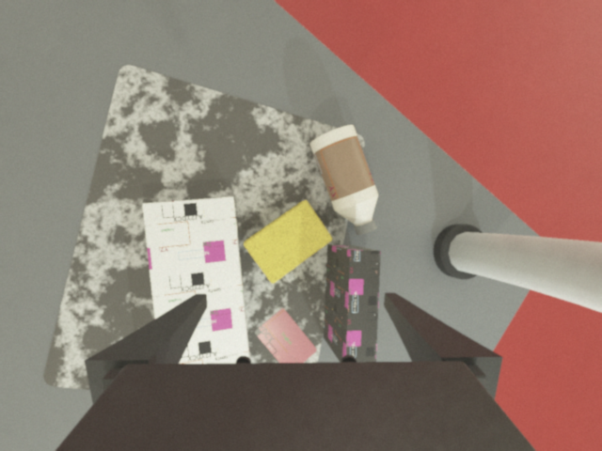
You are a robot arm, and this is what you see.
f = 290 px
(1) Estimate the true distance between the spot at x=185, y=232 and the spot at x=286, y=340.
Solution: 0.214 metres.
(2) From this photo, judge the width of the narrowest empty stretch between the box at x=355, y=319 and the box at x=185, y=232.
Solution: 0.112 metres.
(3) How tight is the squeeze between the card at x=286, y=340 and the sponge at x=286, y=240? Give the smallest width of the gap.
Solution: 0.048 metres.
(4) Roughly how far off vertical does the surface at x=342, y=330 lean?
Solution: 2°.
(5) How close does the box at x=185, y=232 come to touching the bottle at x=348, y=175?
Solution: 0.126 metres.
